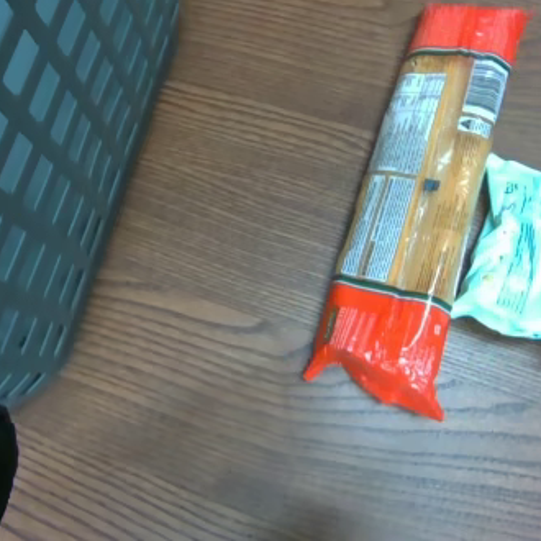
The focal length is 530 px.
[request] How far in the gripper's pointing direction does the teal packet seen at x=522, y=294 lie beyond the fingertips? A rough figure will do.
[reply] 0.22 metres.
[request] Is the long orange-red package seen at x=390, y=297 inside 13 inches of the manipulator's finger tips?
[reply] Yep.
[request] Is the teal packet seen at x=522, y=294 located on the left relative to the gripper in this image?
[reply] Nope.
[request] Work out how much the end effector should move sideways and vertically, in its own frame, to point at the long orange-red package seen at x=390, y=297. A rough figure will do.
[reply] Right 0.07 metres, then down 0.10 metres.
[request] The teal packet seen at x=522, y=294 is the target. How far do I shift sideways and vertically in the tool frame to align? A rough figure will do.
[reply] Right 0.15 metres, then down 0.10 metres.
